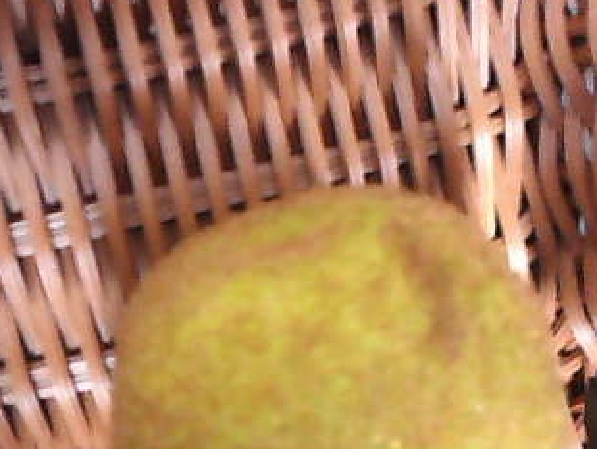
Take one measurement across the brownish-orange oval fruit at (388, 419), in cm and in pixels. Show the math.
Real size ≈ 5.5 cm
Edges: (112, 419), (569, 419)
Size in the image = 569 - 112 = 457 px
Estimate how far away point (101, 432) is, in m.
0.14
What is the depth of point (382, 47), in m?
0.14
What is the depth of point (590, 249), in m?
0.14
